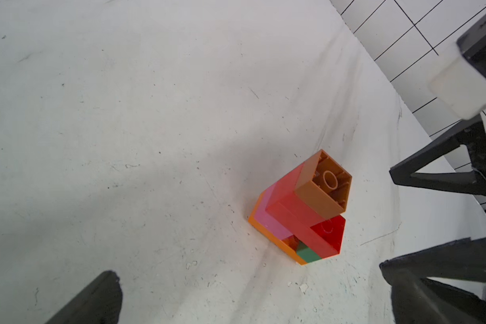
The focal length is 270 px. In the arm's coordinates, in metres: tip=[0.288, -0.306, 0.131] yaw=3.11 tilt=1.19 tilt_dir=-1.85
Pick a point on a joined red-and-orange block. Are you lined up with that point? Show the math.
Joined red-and-orange block: pixel (297, 212)
Spot straight below the gripper: (163, 312)
Error right in the image ≈ 0.073 m
Error up in the image ≈ 0.058 m
Image right, in the arm's axes = (cos(yaw), sin(yaw)) = (cos(3.11), sin(3.11)) = (-1.000, 0.032)
Image up, in the arm's axes = (-sin(yaw), cos(yaw)) = (-0.032, -1.000)
Move = error right × image right + error up × image up = 0.073 × (-1.000, 0.032) + 0.058 × (-0.032, -1.000) = (-0.075, -0.056) m
Goal = tip + move = (0.288, -0.306) + (-0.075, -0.056) = (0.213, -0.362) m
Distance to move = √((-0.075)² + (-0.056)²) = 0.094 m
Lined up (within 0.02 m)? 0.094 ≥ 0.02, so no
